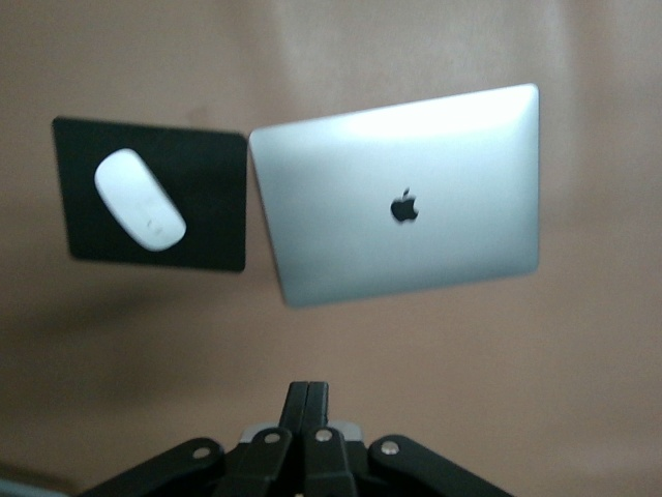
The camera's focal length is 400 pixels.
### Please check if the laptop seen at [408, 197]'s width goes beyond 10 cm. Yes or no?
yes

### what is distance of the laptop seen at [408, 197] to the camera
About 0.444 m.

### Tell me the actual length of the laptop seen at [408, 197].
Around 0.303 m, longest side.

